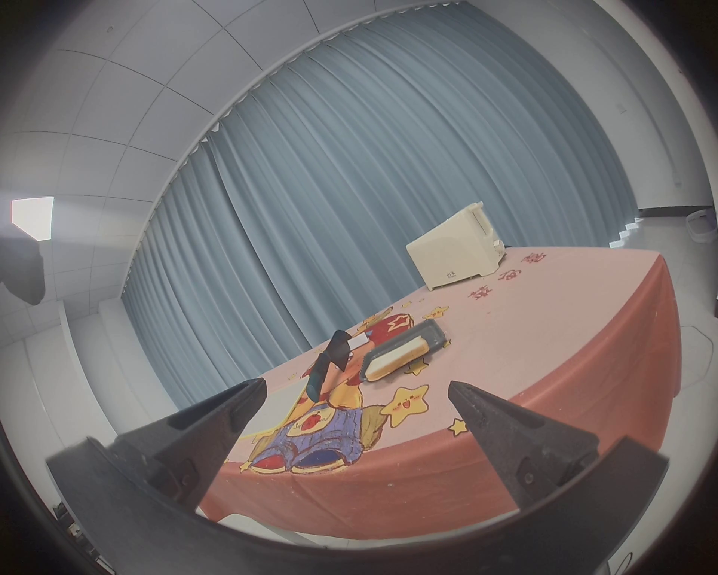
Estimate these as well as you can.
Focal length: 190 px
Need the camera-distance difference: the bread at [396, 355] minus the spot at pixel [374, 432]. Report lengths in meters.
0.079
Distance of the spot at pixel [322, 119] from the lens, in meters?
1.089
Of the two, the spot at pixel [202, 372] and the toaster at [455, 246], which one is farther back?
spot at pixel [202, 372]
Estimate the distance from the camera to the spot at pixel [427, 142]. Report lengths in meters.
1.015
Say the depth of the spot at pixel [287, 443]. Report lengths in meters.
0.242
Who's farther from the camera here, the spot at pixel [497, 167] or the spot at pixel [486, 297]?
spot at pixel [497, 167]
